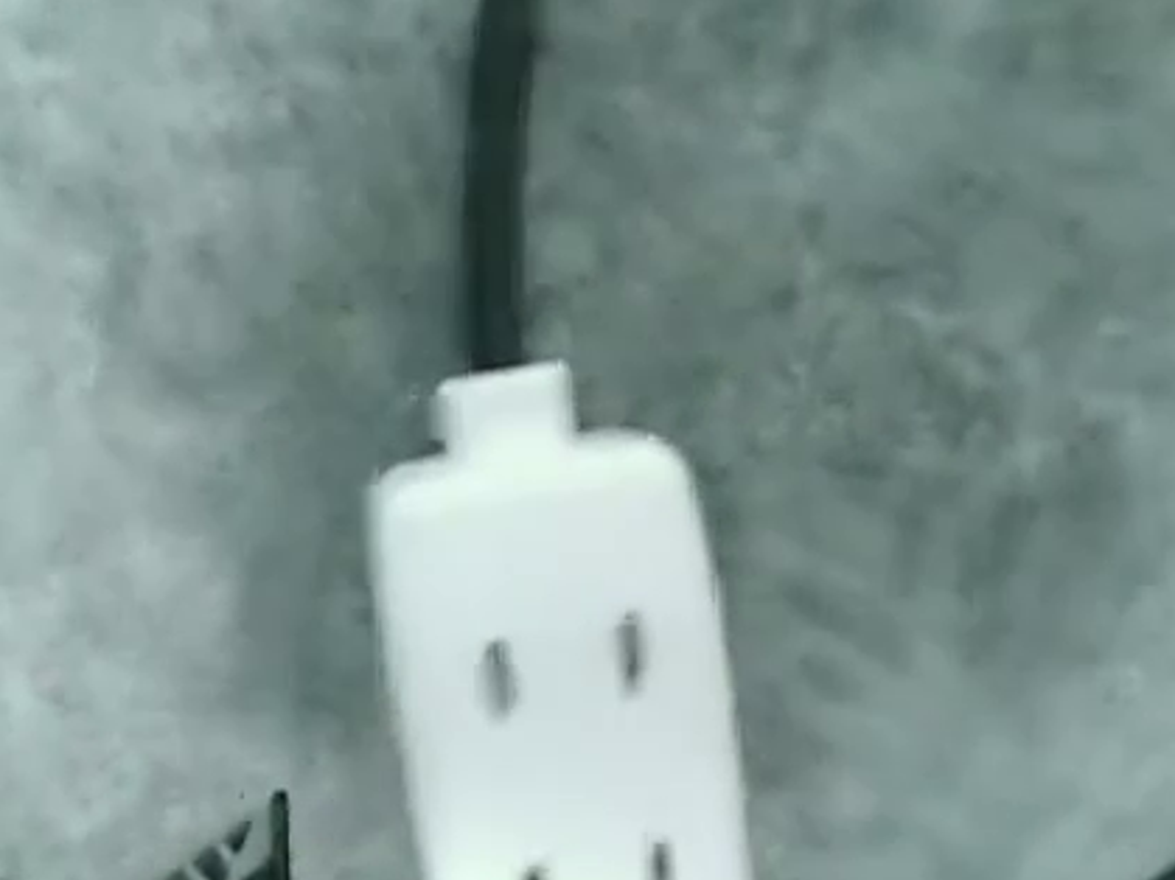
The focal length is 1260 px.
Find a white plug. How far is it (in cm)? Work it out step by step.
Location: (545, 578)
Edge pixels: (389, 701), (723, 642)
Apparent size = √((723 - 389)² + (701 - 642)²) = 339 px
Actual size ≈ 3.0 cm
Distance = focal length · actual size / apparent size = 1260 · 3.0 / 339 = 11.2 cm
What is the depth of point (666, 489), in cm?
10.8
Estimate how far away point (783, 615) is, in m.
0.131
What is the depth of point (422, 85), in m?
0.111
